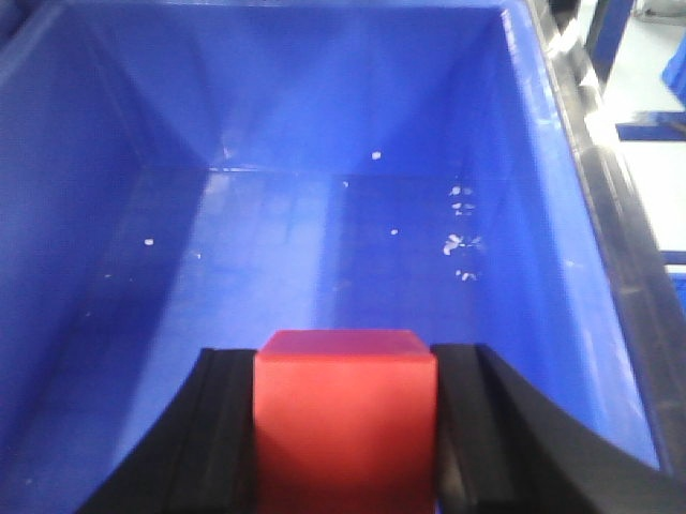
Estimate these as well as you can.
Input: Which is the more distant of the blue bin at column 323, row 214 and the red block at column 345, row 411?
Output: blue bin
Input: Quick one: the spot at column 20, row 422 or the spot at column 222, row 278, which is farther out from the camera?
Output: spot at column 222, row 278
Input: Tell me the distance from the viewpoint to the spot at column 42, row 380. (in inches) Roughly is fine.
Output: 15
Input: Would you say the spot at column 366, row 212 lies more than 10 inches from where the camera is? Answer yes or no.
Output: Yes.
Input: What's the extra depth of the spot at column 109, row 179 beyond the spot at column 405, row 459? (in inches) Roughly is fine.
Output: 14
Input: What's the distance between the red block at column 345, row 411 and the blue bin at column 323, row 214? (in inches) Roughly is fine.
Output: 15
